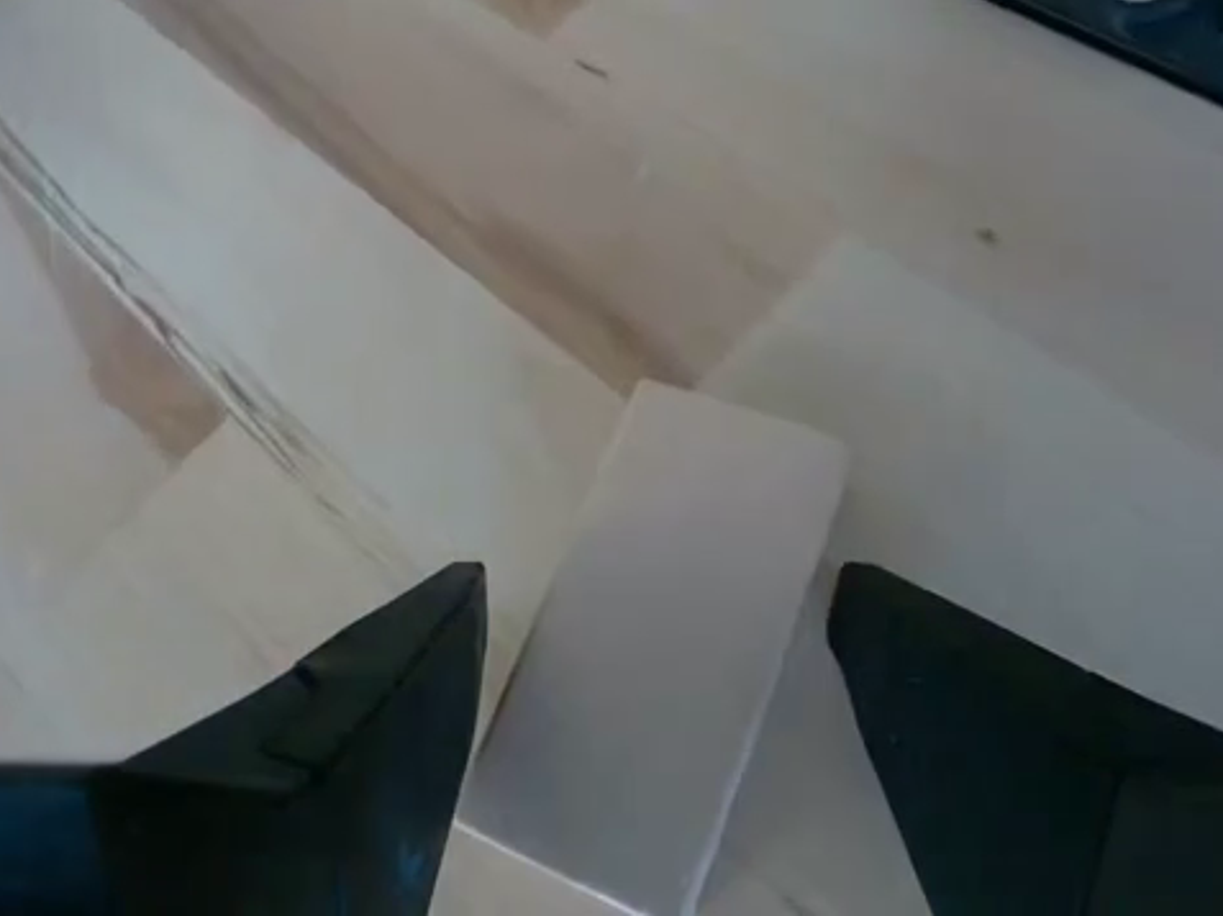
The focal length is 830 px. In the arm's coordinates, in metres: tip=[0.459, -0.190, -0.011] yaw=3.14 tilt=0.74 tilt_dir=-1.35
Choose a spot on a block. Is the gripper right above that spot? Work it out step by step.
Block: pixel (660, 632)
Going straight down, the gripper lands at: (679, 607)
Error right in the image ~ -0.002 m
Error up in the image ~ -0.004 m
Image right, in the arm's axes = (cos(yaw), sin(yaw)) = (cos(3.14), sin(3.14)) = (-1.000, 0.002)
Image up, in the arm's axes = (-sin(yaw), cos(yaw)) = (-0.002, -1.000)
Move = error right * image right + error up * image up = -0.002 * (-1.000, 0.002) + (-0.004) * (-0.002, -1.000) = (0.002, 0.004) m
New position = tip + move = (0.459, -0.190) + (0.002, 0.004) = (0.461, -0.186) m
Distance to move = sqrt(0.002**2 + 0.004**2) = 0.004 m
Lined up (within 0.02 m)? 0.004 < 0.02, so yes
